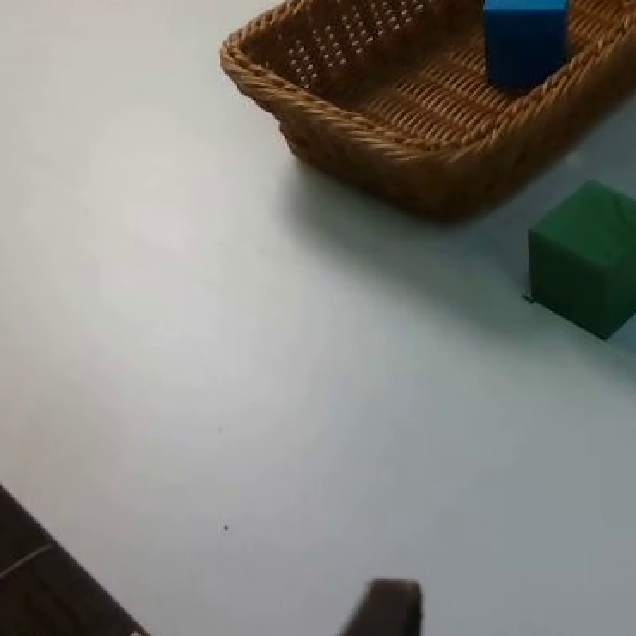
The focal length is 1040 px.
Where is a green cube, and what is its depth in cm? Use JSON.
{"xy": [599, 243], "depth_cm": 50.6}
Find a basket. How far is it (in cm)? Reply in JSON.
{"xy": [366, 66], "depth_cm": 68.7}
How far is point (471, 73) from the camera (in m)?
0.683
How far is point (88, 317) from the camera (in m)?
0.570
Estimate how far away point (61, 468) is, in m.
0.502
